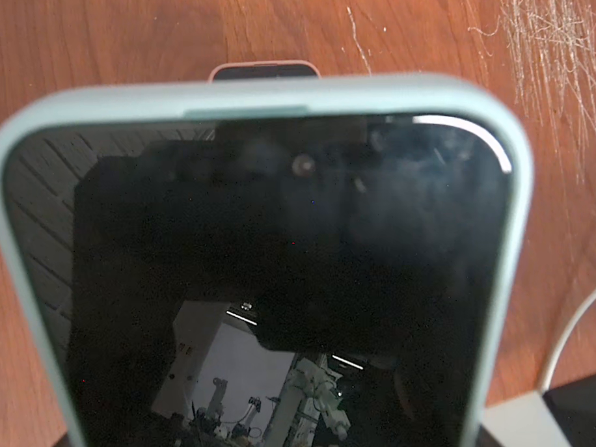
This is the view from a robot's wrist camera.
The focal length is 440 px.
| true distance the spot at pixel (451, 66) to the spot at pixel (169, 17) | 21.0 cm |
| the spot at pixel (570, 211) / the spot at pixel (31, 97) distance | 39.8 cm |
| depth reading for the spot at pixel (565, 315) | 36.4 cm |
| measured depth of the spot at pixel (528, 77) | 36.2 cm |
